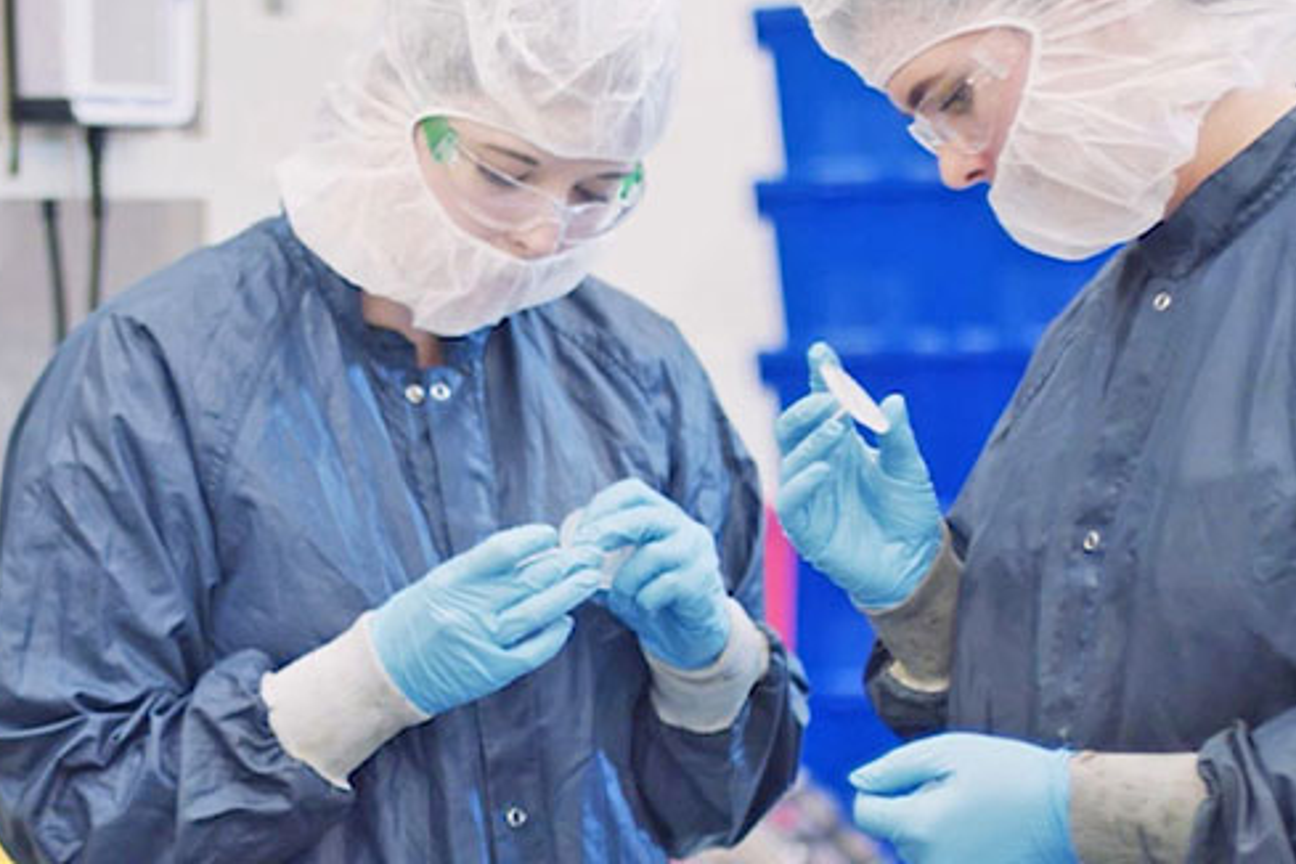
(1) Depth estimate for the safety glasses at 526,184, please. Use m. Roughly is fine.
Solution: ~2.0 m.
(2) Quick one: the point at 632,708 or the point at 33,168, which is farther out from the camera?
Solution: The point at 33,168.
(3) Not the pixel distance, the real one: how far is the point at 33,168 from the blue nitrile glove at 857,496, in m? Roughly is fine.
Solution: ~0.8 m.
